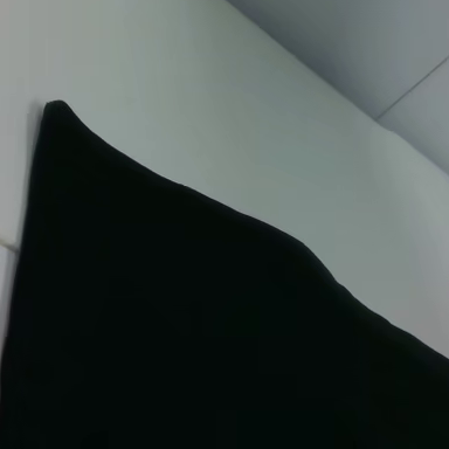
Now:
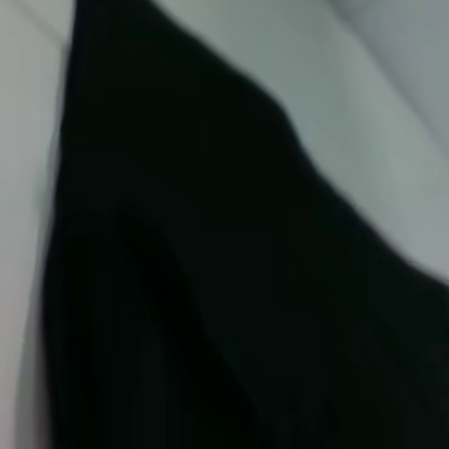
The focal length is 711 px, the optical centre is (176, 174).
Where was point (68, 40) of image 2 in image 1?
[18, 237]
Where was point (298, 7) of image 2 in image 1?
[320, 118]
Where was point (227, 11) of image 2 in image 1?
[231, 145]
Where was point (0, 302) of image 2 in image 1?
out of view
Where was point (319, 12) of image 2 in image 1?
[346, 117]
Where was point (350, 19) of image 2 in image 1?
[380, 117]
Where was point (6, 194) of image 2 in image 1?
out of view
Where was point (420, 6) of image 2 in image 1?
out of view
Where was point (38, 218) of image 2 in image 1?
out of view
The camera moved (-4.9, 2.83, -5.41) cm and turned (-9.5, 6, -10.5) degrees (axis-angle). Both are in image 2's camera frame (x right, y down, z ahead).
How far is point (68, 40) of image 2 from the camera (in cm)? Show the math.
Same point in image 1: (18, 237)
Lens distortion: small
Without the rotation = (18, 237) rotated by (9.5, -6, 10.5) degrees = (-61, 82)
Parallax in x = -61 - 68 = -129 px
Pixels from centre = -61 - 176 = -237 px
Depth = (focal length × move right - pixels from centre × move ahead) / parallax = (711 × (-4.9) - (-237) × (-5.41)) / (-129) = (-3483.9 - 1282.17) / (-129) = -4766.07 / (-129) = 36.9 cm
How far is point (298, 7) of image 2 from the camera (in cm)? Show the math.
Same point in image 1: (320, 118)
Lens distortion: small
Without the rotation = (320, 118) rotated by (9.5, -6, 10.5) degrees = (265, 20)
Parallax in x = 265 - 298 = -33 px
Pixels from centre = 265 - 176 = 89 px
Depth = (focal length × move right - pixels from centre × move ahead) / parallax = (711 × (-4.9) - 89 × (-5.41)) / (-33) = (-3483.9 - (-481.49)) / (-33) = -3002.41 / (-33) = 91.0 cm
